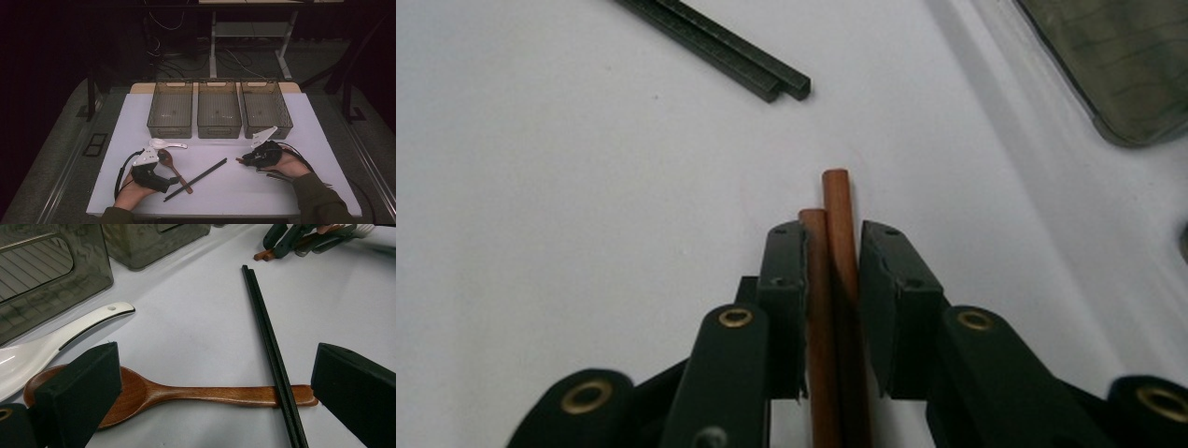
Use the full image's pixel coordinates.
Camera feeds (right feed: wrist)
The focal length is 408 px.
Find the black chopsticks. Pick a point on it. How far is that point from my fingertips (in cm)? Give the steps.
Where the fingertips would meet: pixel (824, 247), depth ≈ 11.2 cm
Black chopsticks: pixel (713, 46), depth ≈ 13.4 cm
Forward = object depth - fingertip depth = 13.4 - 11.2 = 2.2 cm
Right of the fingertips ≈ -3.4 cm
Down from the fingertips ≈ -6.5 cm
Total distance = √(forward² + right² + down²) = √(2.2² + (-3.4)² + (-6.5)²) = 7.7 cm
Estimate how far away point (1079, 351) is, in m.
0.103
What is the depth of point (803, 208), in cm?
11.1
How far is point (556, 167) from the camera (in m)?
0.127
